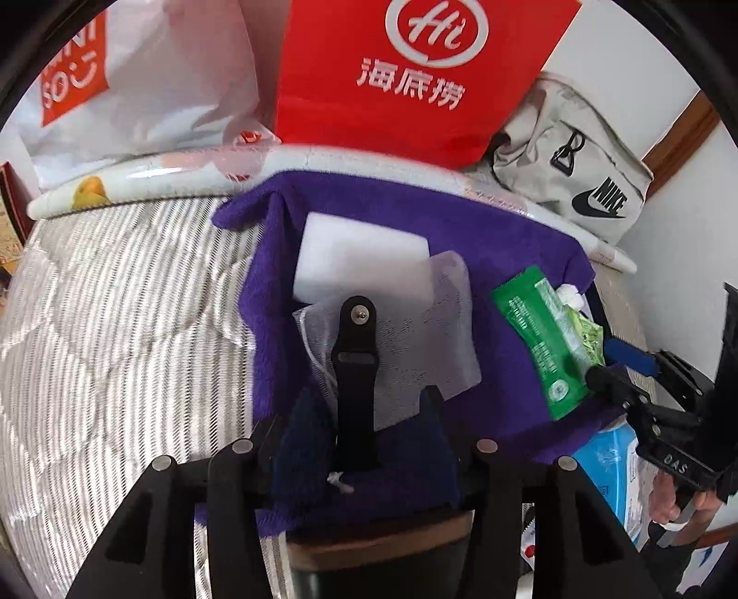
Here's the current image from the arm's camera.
When point <459, 121> and point <360, 169> are compared by distance to the camera, the closer is point <360, 169>.
Point <194, 242> appears at a camera distance of 0.170 meters.
The camera sees point <321, 433> at a depth of 0.123 meters.
Given point <185, 144> and point <524, 204>, the farther one from the lens is point <524, 204>.
The camera sees point <407, 524> at a depth of 0.088 meters.
Going straight from point <459, 121> to point <407, 524> covers 0.311 meters.
The distance from point <185, 144> to point <524, 204> is 0.314 meters.
